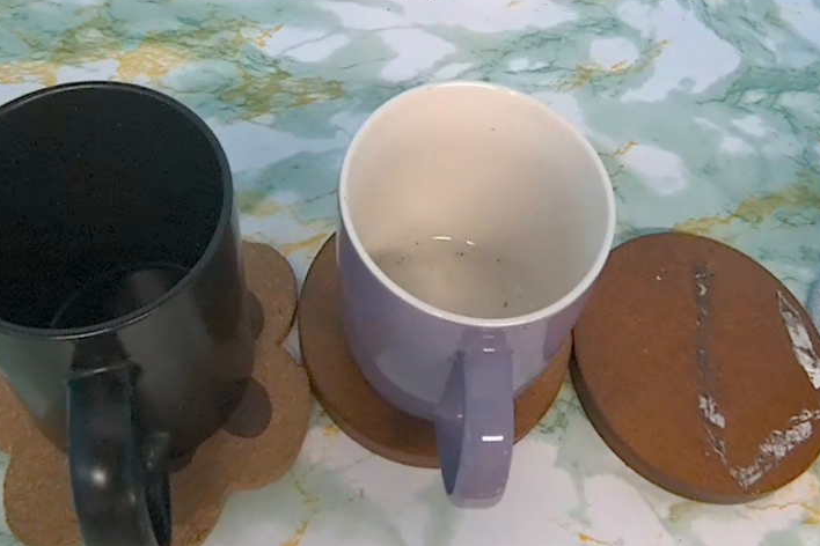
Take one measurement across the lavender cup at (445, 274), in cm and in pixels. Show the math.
True size: about 10.7 cm
Endpoints: (389, 402), (525, 96)
Size in pixels = sqrt((525 - 389)^2 + (402 - 96)^2) = 335 px
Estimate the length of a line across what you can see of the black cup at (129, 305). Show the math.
True size: about 11.8 cm
Endpoints: (12, 101), (205, 438)
Size in pixels = sqrt((205 - 12)^2 + (438 - 101)^2) = 388 px
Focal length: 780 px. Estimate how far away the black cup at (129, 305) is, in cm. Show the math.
Depth = focal length * true size / size in pixels = 780 * 11.8 / 388 = 23.7 cm
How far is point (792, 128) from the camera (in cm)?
41.6
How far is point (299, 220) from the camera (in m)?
0.34
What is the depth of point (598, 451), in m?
0.30
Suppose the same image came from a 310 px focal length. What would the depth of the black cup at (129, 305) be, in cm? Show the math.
Depth = focal length * true size / size in pixels = 310 * 11.8 / 388 = 9.4 cm
